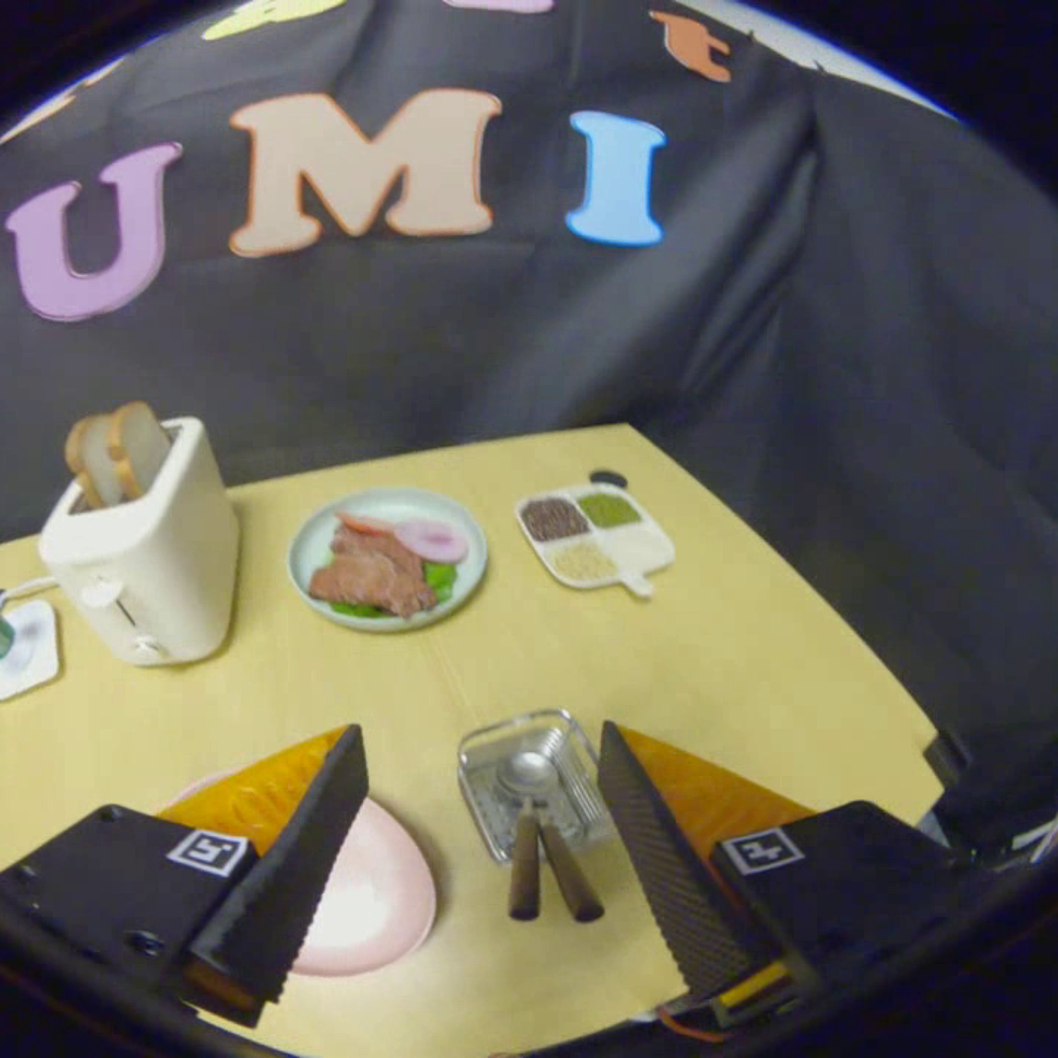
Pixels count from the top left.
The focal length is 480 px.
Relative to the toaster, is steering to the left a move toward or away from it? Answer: toward
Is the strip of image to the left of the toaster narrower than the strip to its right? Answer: yes
